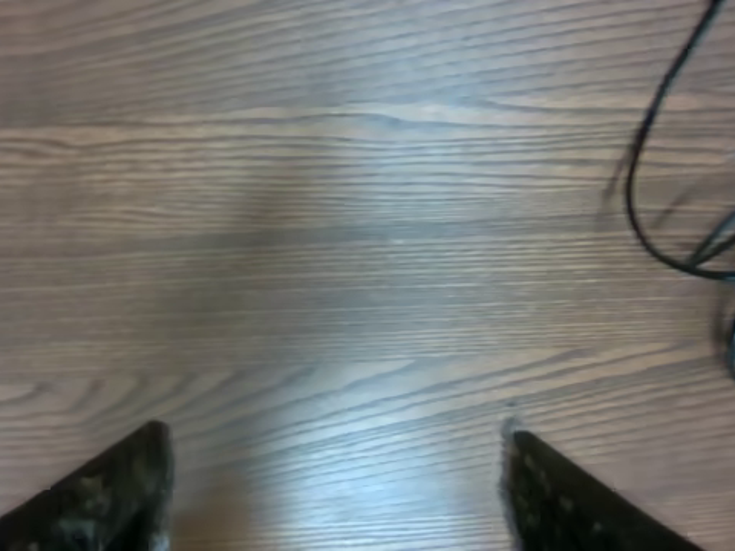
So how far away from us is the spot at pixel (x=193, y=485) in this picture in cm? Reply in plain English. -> 34.1 centimetres or so.
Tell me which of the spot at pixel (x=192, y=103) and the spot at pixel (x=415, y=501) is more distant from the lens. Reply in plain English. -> My answer is the spot at pixel (x=415, y=501).
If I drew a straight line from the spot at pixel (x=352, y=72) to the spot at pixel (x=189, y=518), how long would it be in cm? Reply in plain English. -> Roughly 32.0 centimetres.
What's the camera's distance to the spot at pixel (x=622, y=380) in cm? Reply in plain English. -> Maybe 34.7 centimetres.
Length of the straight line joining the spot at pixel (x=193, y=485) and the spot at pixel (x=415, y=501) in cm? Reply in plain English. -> About 15.7 centimetres, straight-line.
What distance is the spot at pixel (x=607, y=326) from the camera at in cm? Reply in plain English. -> Looks like 33.8 centimetres.
